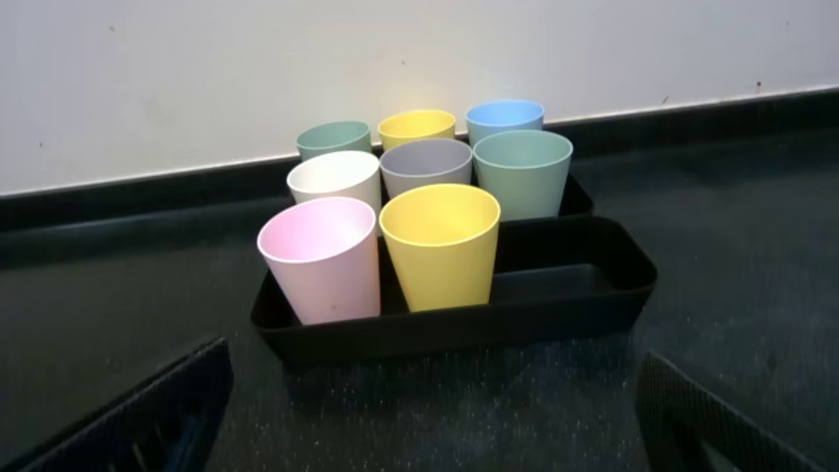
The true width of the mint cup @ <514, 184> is 6.5 cm.
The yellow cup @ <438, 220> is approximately 6.3 cm in width.
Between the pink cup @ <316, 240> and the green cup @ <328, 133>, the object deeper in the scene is the green cup.
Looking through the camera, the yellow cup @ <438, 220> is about 29.4 cm away.
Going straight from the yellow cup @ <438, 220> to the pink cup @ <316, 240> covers 8.7 cm.
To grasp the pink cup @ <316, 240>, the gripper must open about 6.5 cm.
